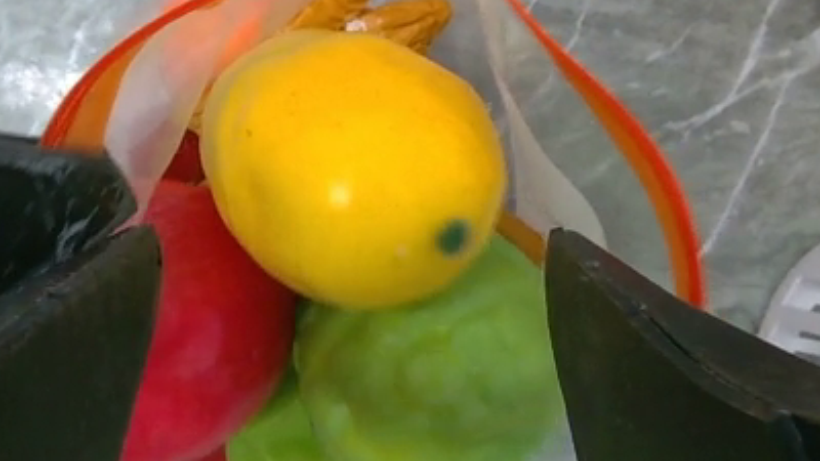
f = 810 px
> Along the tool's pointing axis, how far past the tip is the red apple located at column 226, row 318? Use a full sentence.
Only counting the approach direction, the red apple located at column 226, row 318 is forward of the fingertip plane by 1.3cm.
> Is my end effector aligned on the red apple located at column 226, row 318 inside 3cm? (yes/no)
No.
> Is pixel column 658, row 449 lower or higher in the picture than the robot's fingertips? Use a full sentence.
Pixel column 658, row 449 is lower in the picture.
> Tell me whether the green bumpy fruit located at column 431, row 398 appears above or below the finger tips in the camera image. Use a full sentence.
The green bumpy fruit located at column 431, row 398 appears below the finger tips in the camera image.
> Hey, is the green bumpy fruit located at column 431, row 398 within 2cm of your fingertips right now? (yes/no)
No.
